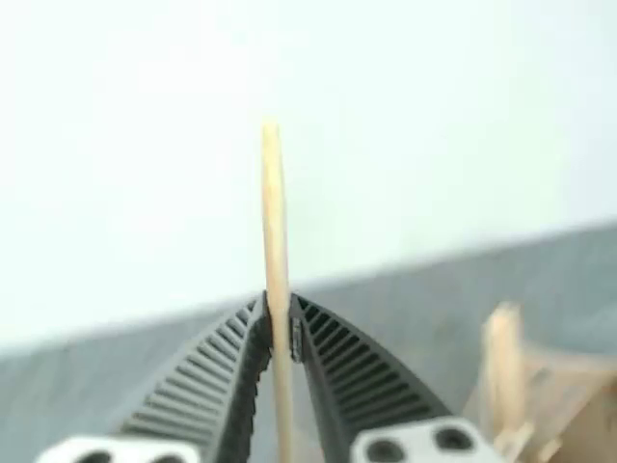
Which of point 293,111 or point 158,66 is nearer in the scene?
point 158,66

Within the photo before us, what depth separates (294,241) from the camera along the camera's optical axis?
0.465 metres

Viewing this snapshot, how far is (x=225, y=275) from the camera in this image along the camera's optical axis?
469 mm

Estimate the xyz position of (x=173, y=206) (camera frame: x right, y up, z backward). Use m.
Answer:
(-0.121, 0.023, -0.395)

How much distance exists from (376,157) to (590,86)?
21.9cm

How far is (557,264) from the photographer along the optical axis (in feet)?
1.649

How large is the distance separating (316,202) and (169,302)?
0.193 metres

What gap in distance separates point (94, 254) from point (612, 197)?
24.21 inches

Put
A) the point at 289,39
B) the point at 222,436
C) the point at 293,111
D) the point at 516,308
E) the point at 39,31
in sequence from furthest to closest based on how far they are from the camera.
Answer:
the point at 516,308
the point at 293,111
the point at 289,39
the point at 39,31
the point at 222,436

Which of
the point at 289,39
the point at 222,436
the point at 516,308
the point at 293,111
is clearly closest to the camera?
the point at 222,436

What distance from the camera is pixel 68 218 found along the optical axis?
37.5 cm

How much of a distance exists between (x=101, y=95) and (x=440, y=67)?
0.266 metres

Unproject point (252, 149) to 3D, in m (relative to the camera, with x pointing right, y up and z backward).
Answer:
(-0.047, 0.072, -0.375)

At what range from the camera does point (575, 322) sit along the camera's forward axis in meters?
0.450

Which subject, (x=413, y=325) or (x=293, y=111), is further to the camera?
(x=413, y=325)

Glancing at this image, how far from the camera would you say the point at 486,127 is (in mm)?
426

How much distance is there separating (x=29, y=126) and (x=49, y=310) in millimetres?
201

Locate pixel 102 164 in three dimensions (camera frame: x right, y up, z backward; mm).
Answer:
(-163, 54, -350)

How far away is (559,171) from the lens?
50.0 cm

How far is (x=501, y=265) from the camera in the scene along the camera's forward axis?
0.502m

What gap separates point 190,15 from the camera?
291mm

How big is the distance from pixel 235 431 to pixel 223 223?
0.345 metres
